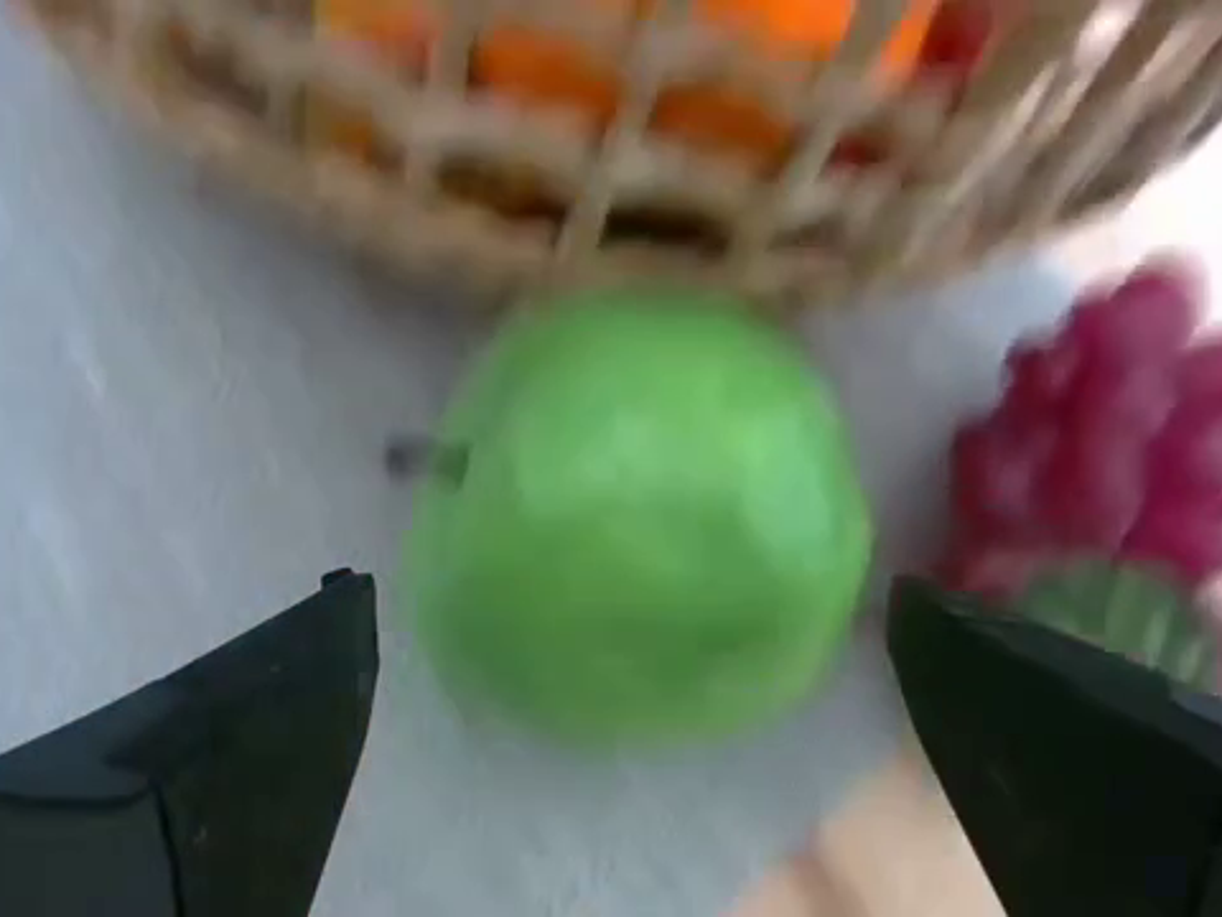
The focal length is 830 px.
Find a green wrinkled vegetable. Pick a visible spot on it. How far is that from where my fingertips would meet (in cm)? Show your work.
Where the fingertips would meet: at (652, 604), depth: about 10.9 cm
Green wrinkled vegetable: at (1111, 602), depth: about 14.9 cm
Ahead = object depth - fingertip depth = 14.9 - 10.9 = 4.0 cm
Right of the fingertips: about 8.8 cm
Down from the fingertips: about 0.7 cm
Straight-line distance = sqrt(ahead^2 + right^2 + down^2) = sqrt(4.0^2 + 8.8^2 + 0.7^2) = 9.7 cm
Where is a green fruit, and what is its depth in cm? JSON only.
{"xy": [640, 543], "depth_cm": 12.6}
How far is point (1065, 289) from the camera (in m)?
0.27
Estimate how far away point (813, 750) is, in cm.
18.0
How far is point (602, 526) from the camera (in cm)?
12.6
